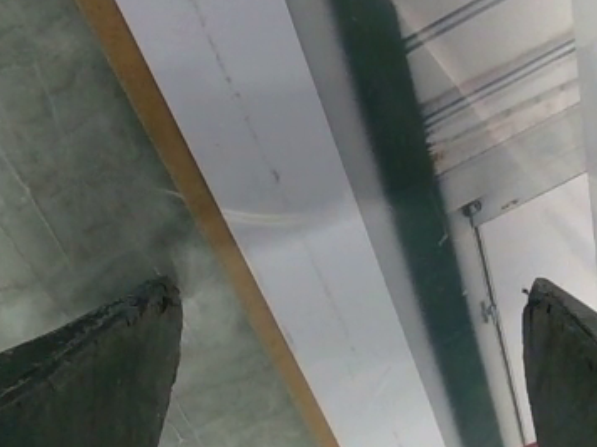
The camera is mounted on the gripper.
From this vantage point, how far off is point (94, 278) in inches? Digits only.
5.9
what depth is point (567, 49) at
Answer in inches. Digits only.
5.9
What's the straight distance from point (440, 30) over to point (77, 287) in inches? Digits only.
3.5
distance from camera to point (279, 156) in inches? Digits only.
5.6
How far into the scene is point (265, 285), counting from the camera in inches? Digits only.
6.2
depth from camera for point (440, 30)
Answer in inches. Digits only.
5.4
